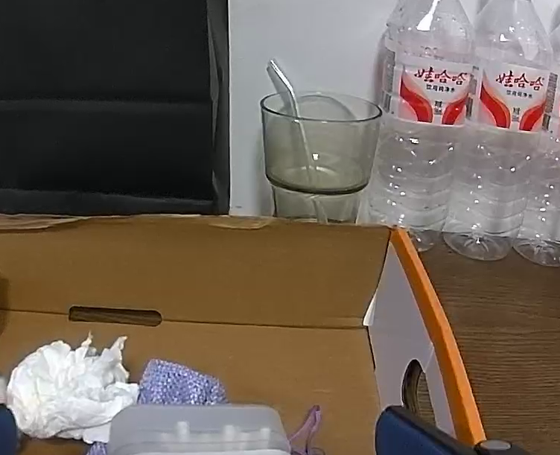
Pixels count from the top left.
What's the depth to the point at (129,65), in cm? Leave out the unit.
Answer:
30.7
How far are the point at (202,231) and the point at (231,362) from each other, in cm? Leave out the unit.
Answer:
7.5
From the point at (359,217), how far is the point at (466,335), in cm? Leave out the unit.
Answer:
11.8
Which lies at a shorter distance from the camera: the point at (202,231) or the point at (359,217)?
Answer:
point at (202,231)
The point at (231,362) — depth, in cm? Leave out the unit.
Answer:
30.3
